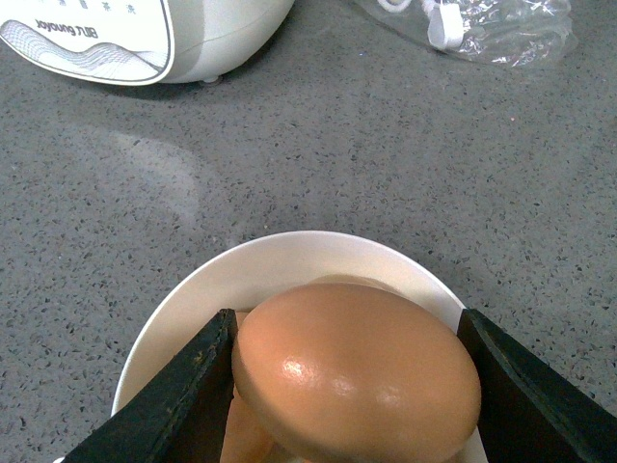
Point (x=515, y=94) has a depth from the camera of 28.3 cm.
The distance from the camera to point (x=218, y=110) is 27.9 cm.
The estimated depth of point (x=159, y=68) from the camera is 24.2 cm.
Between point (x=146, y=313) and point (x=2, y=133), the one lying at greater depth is point (x=2, y=133).
